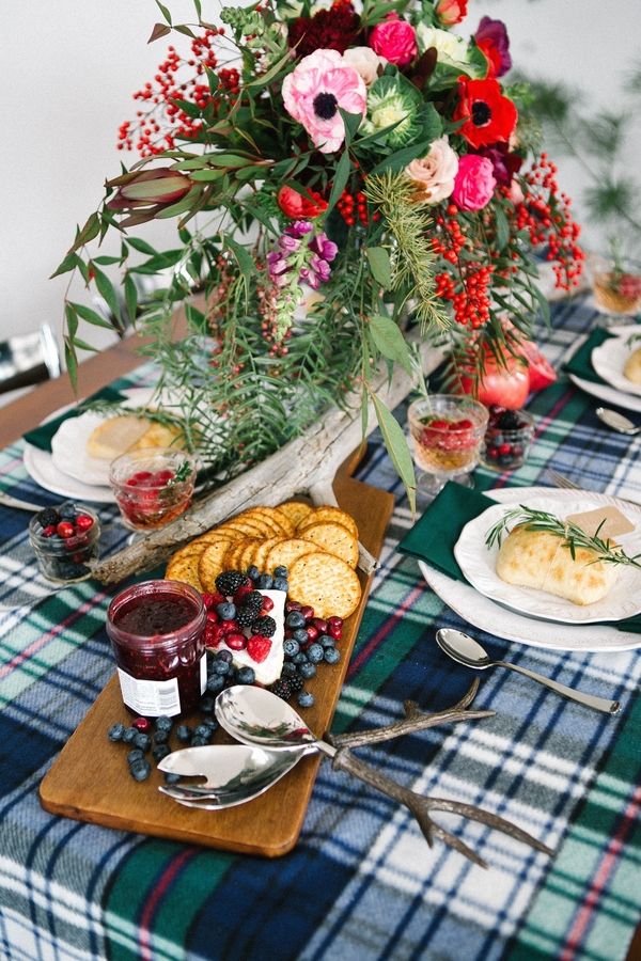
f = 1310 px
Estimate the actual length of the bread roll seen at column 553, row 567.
0.102 m
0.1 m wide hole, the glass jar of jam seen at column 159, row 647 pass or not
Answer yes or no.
Yes
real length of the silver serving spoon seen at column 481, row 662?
0.166 m
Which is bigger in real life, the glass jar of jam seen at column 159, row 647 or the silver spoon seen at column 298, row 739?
The silver spoon
